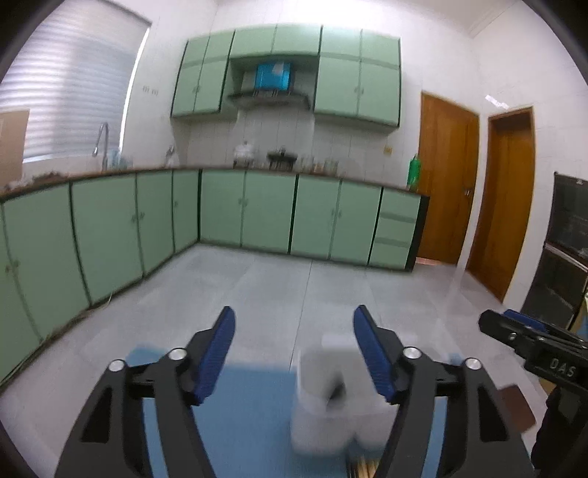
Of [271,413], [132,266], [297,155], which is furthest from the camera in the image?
[297,155]

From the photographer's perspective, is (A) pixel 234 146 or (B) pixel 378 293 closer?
(B) pixel 378 293

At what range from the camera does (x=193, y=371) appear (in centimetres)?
6.7

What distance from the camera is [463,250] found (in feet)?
7.210

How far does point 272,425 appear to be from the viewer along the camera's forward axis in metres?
0.205

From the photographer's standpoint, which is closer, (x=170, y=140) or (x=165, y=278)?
(x=165, y=278)

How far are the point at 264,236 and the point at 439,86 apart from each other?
103.43 inches

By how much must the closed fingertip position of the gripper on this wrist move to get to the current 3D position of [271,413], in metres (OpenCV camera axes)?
(-0.026, 0.165, 0.091)

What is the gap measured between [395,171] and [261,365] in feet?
7.157

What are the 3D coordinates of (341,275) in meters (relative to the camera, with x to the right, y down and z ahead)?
(0.389, 0.210, 1.796)

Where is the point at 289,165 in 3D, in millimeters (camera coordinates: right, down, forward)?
(-36, -797, 2022)

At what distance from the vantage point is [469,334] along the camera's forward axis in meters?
1.078

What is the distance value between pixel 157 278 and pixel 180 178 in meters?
0.824

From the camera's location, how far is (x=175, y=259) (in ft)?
5.681

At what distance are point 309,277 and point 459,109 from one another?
2.578 m

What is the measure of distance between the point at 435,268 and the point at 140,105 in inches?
136.03

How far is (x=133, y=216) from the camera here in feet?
3.755

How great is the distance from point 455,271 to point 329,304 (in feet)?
5.985

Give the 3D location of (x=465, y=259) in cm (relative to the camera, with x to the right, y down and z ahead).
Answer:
(210.4, 11.5, 216.5)

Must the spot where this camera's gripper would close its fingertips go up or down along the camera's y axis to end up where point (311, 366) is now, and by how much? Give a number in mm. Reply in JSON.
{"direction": "down", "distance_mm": 65}

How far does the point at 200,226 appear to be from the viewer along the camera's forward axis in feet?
6.802

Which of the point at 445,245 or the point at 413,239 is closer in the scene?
the point at 413,239

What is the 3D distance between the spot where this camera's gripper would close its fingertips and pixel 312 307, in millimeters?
1253

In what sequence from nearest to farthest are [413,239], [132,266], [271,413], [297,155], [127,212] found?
[271,413], [127,212], [132,266], [413,239], [297,155]

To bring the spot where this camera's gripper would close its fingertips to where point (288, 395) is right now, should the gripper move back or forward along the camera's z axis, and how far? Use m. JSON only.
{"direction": "forward", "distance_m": 0.120}

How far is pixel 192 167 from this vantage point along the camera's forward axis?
5.816 feet

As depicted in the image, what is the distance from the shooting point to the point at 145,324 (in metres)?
0.947
